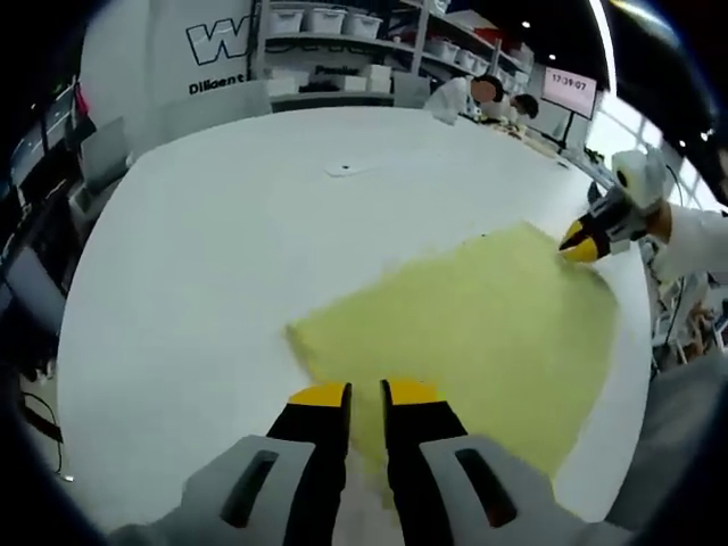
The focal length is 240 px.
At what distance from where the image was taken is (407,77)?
60.10 inches

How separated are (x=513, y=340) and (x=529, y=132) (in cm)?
211.1

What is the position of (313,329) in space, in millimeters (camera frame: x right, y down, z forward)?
(-40, 41, 168)

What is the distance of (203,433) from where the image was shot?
10.1 cm

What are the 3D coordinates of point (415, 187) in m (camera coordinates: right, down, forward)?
(0.068, -0.126, 0.336)

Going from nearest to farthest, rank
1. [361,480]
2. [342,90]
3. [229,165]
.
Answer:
[361,480], [229,165], [342,90]

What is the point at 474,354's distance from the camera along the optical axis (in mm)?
166

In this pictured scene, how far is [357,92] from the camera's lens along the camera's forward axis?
5.577ft

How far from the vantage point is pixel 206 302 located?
16.9 cm

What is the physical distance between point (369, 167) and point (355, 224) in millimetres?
161

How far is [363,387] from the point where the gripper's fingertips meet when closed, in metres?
0.029

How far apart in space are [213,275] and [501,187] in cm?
48.6

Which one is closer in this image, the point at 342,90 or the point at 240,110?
the point at 240,110

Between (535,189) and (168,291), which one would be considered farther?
(535,189)

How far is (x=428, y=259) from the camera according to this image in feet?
0.752

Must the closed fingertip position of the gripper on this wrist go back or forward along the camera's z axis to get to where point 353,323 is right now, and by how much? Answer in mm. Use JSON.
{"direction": "forward", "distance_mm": 50}

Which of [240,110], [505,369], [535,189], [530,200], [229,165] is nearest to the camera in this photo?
[505,369]

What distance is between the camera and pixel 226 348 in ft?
0.481

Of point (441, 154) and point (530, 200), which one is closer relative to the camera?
point (530, 200)

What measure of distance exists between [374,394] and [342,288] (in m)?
0.089

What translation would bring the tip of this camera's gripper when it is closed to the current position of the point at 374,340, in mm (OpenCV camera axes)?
(6, -2, 42)

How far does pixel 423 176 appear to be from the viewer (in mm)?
366

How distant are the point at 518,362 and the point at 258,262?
24.4 cm

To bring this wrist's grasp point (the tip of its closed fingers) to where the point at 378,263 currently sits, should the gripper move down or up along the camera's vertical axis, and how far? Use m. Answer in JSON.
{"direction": "up", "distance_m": 0.059}

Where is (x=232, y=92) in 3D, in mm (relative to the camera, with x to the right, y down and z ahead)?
(-501, -659, 589)

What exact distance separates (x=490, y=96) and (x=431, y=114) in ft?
2.568

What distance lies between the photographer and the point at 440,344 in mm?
169
